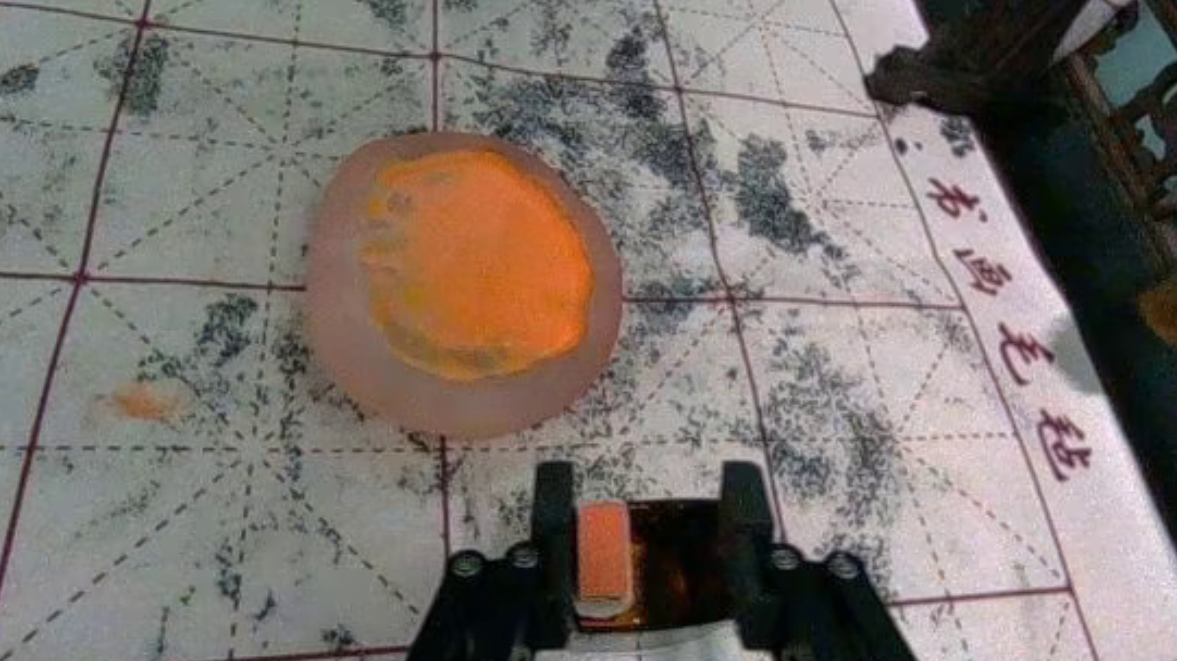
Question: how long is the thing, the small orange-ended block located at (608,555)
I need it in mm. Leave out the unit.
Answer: 16

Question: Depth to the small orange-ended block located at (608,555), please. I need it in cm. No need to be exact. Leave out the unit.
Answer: 14

